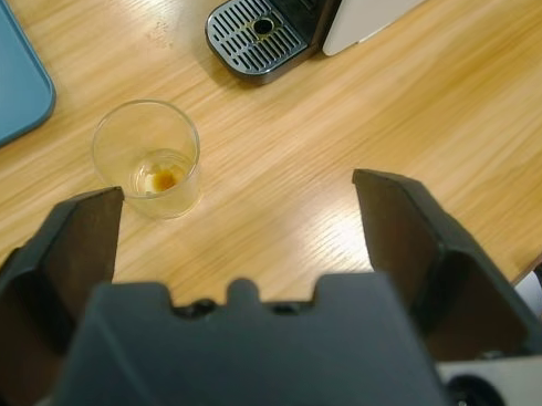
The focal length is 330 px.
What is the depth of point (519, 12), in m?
0.363
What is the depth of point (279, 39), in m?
0.308
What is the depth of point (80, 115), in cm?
30.9
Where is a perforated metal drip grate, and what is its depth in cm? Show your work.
Location: (250, 33)
Endpoints: (222, 4), (278, 66)
Apparent span = √((278 − 222)² + (66 − 4)²) = 84 px
Physical span ≈ 8.2 cm
Distance from the camera = focal length × physical span / apparent span = 330 × 8.2 / 84 = 32.2 cm
